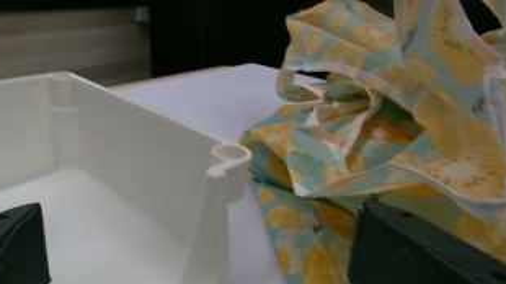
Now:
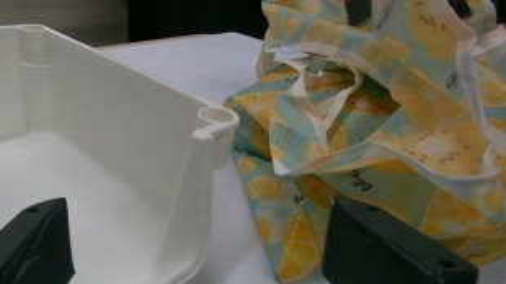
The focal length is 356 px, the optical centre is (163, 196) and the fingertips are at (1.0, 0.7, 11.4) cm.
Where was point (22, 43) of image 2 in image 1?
[51, 90]
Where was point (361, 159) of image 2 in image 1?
[384, 184]
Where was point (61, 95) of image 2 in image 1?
[87, 135]
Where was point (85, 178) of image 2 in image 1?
[109, 213]
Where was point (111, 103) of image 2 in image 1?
[133, 142]
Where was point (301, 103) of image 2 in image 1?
[316, 132]
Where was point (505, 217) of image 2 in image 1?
out of view
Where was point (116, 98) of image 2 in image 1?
[137, 137]
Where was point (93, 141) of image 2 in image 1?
[116, 177]
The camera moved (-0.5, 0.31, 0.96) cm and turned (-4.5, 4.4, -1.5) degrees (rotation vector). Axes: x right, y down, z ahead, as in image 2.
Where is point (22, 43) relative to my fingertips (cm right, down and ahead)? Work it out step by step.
In image 1: (51, 90)
Lens distortion: small
Corrected for the turn = (51, 90) rotated by (4.5, -4.4, 1.5) degrees = (20, 52)
Shift in y = 52 - 43 = 9 px, too small to triangulate
Depth by eye ≈ 26.2 cm
Right of the camera ≈ -10.5 cm
Down from the camera ≈ -11.4 cm
From the fingertips = (right, down, depth) - fingertips = (-10.5, -11.4, 26.2) - (1.0, 0.7, 11.4) = (-11.5, -12.1, 14.8) cm
Between the fingers? no
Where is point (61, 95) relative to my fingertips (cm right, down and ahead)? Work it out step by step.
In image 1: (87, 135)
Lens distortion: small
Corrected for the turn = (87, 135) rotated by (4.5, -4.4, 1.5) degrees = (58, 102)
Shift in y = 102 - 95 = 7 px, too small to triangulate
Depth by eye ≈ 26.7 cm
Right of the camera = (x - centre x) * depth / focal length = (61 - 163) * 26.7 / 356 = -7.7 cm
Down from the camera = (y - centre y) * depth / focal length = (95 - 196) * 26.7 / 356 = -7.6 cm
From the fingertips = (right, down, depth) - fingertips = (-7.7, -7.6, 26.7) - (1.0, 0.7, 11.4) = (-8.7, -8.3, 15.3) cm
Between the fingers? no
